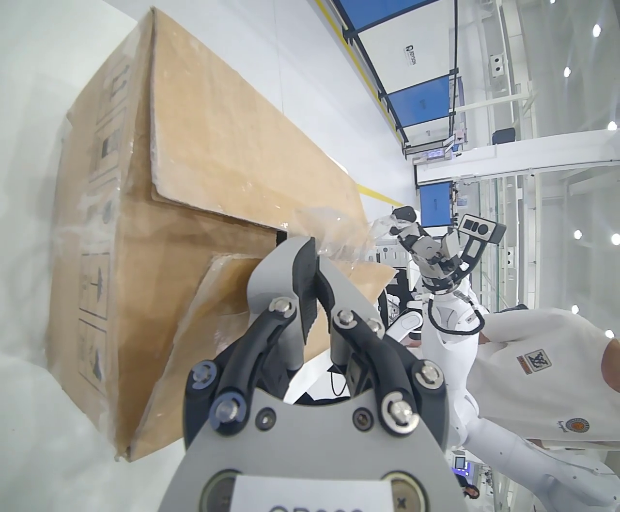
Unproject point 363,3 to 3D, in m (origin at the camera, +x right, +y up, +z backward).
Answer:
(0.421, 2.339, -1.977)

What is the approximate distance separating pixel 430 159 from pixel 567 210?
4466 mm

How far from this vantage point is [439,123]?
14.916ft

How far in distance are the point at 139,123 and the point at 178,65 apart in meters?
0.04

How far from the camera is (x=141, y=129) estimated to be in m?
0.10

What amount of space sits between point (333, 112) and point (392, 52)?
4.701ft

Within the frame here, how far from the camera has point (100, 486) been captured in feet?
0.67

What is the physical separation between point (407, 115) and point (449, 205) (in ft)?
12.01

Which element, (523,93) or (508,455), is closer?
(508,455)

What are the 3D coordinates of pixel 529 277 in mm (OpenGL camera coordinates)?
(6774, -688, -7086)

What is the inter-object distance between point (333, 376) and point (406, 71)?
12.404ft

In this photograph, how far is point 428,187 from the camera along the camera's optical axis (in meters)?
6.93

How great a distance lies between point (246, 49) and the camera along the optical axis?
1156 mm

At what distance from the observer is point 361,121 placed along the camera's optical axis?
2721 mm

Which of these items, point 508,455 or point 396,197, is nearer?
point 508,455

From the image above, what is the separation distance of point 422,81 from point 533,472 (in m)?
4.14

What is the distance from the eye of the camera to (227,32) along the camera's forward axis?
1048mm

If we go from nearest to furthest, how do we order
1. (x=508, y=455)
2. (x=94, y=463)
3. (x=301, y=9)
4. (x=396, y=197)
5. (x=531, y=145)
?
(x=94, y=463) → (x=508, y=455) → (x=301, y=9) → (x=396, y=197) → (x=531, y=145)

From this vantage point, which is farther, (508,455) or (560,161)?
(560,161)

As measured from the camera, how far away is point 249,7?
1.17 metres

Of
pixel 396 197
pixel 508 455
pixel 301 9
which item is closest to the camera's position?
pixel 508 455

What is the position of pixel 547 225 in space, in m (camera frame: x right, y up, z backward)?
(6.975, 0.910, -6.602)

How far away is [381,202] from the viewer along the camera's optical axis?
345.0cm
